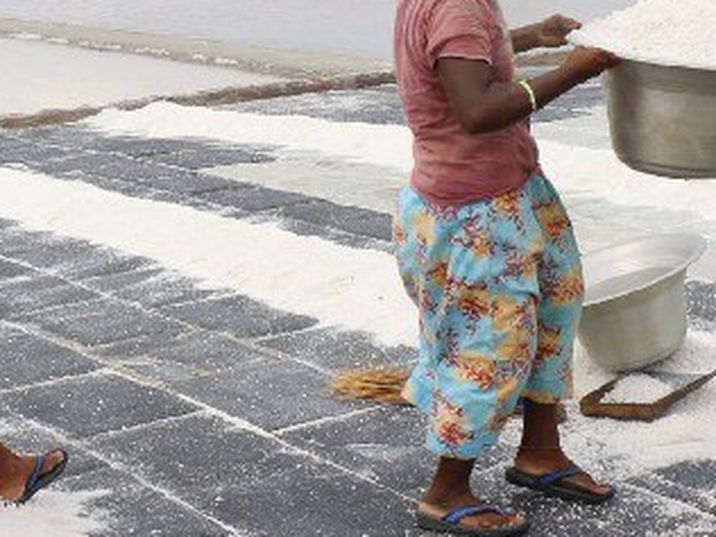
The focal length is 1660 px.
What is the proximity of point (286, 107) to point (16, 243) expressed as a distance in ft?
12.5

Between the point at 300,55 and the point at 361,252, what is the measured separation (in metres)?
8.05

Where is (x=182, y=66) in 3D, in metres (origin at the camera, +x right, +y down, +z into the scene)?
(-1.43, -1.65, 13.59)

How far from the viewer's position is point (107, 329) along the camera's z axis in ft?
18.2

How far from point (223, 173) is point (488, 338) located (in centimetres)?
479

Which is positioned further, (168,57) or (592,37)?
(168,57)

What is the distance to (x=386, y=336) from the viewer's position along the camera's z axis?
5364mm

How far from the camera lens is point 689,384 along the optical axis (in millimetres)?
4553

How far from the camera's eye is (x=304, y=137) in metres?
9.21

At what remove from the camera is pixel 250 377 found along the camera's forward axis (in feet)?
16.3

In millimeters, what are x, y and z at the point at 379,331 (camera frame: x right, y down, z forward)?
(71, 206, 5420)

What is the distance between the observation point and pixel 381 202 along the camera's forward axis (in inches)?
289

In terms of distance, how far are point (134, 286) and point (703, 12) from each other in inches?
125

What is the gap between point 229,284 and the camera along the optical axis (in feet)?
20.0

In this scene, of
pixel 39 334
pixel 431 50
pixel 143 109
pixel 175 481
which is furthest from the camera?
pixel 143 109

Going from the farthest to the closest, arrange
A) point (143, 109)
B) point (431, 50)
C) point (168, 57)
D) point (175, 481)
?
point (168, 57) > point (143, 109) > point (175, 481) > point (431, 50)

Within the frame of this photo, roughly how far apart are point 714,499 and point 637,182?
3809mm

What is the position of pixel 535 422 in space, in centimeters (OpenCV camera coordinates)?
(42, 36, 390)

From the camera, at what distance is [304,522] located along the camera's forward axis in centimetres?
386

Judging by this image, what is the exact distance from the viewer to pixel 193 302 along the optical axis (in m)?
5.87

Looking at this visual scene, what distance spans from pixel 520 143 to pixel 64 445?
5.36 feet

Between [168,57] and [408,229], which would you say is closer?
[408,229]
